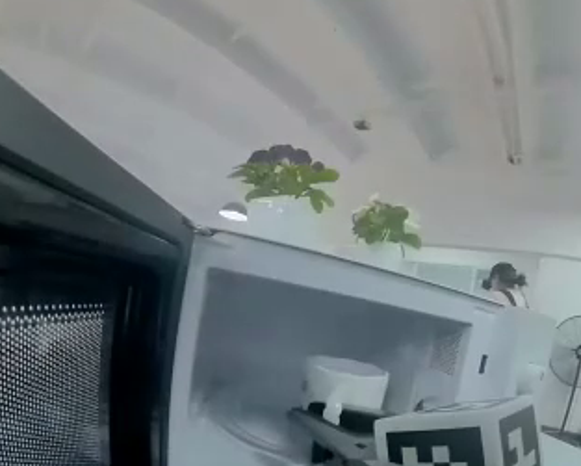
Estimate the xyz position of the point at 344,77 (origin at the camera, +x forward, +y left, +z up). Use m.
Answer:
(3.312, -0.578, 1.893)

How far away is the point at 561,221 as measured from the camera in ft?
8.45

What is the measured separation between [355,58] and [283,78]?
3.297 ft

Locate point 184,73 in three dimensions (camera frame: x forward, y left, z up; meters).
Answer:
(3.718, 1.423, 2.167)

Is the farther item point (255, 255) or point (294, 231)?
point (294, 231)

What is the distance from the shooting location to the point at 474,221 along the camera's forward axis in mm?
3386

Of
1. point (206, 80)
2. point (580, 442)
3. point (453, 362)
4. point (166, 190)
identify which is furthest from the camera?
point (166, 190)

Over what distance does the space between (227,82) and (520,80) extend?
11.203 ft

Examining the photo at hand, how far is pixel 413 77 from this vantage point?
9.495 feet

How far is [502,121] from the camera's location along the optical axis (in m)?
2.69

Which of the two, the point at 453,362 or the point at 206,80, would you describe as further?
the point at 206,80

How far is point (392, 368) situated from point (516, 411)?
0.978 ft

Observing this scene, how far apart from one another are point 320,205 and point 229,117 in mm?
4550

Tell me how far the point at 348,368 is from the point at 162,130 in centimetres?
536.3

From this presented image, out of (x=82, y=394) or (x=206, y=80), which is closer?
(x=82, y=394)

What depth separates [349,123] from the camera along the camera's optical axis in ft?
13.16

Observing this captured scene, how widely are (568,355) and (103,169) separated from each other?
375.5cm

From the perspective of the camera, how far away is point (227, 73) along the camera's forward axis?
3660 millimetres

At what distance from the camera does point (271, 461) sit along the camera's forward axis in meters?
0.21

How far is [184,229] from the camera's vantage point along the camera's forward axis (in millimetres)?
192

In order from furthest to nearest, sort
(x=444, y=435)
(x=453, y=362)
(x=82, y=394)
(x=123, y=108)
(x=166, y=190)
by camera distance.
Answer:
(x=166, y=190)
(x=123, y=108)
(x=453, y=362)
(x=82, y=394)
(x=444, y=435)

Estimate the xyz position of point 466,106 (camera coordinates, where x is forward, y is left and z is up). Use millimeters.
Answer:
(2915, -1945, 1591)

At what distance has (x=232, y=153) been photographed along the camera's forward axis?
507.3cm
